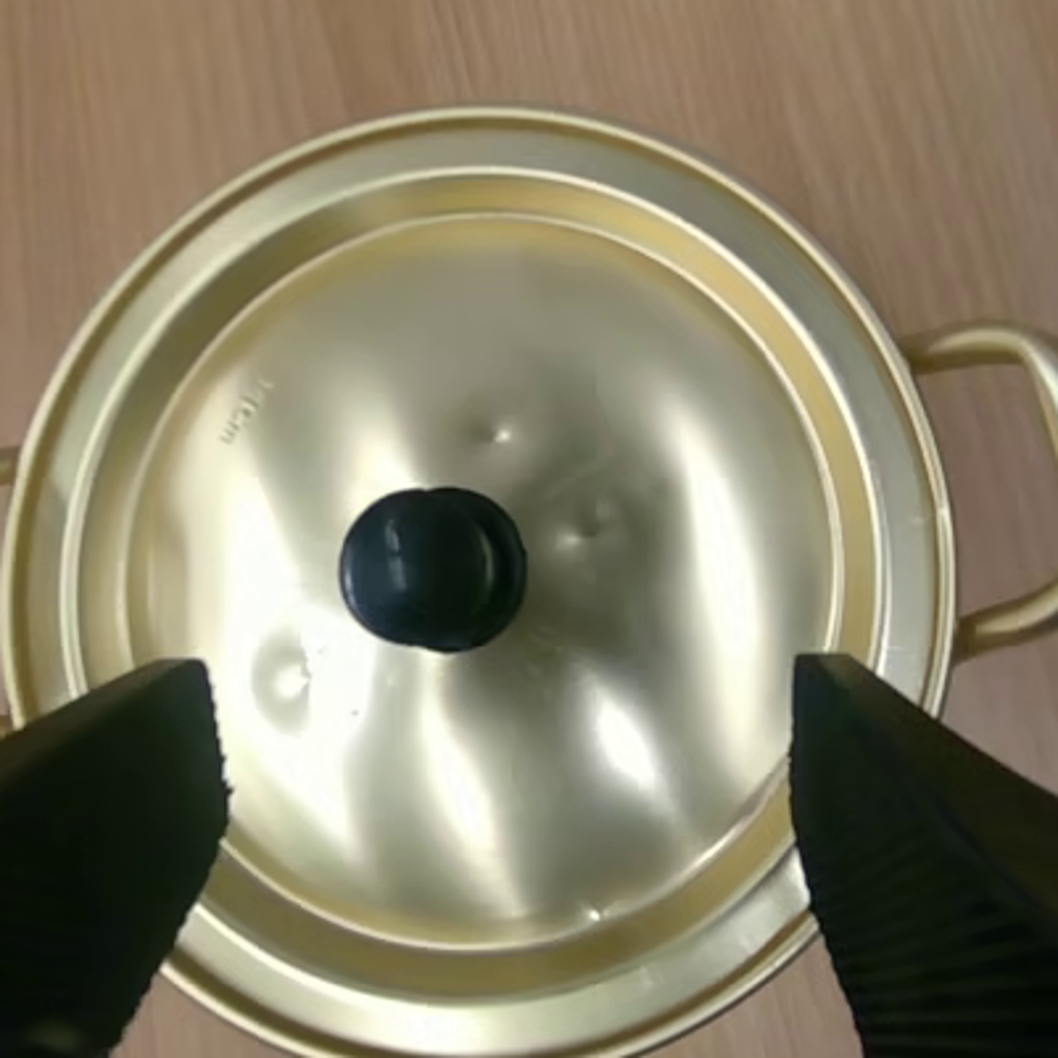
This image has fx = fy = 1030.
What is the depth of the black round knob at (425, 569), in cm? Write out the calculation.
Physical size ≈ 3.0 cm
Edge pixels: (341, 569), (523, 569)
Apparent size = 523 - 341 = 182 px
Distance from the camera = focal length * physical size / apparent size = 1030 * 3.0 / 182 = 17.0 cm
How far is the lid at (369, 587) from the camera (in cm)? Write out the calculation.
Physical size ≈ 17.0 cm
Edge pixels: (6, 587), (948, 587)
Apparent size = 948 - 6 = 942 px
Distance from the camera = focal length * physical size / apparent size = 1030 * 17.0 / 942 = 18.6 cm
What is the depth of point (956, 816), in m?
0.076
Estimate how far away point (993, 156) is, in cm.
26.1
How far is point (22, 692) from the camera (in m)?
0.183
